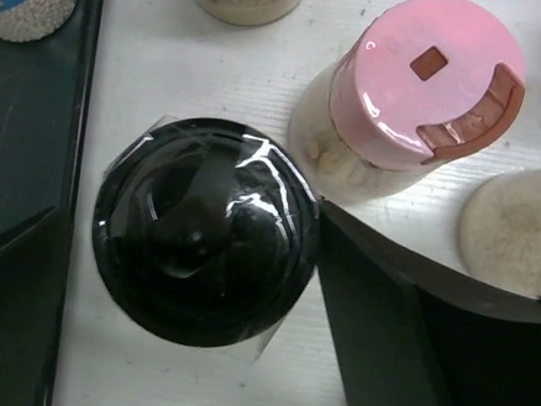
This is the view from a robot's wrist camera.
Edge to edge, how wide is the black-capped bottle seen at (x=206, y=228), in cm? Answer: Roughly 5.7 cm.
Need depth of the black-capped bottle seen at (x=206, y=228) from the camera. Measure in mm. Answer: Roughly 113 mm.
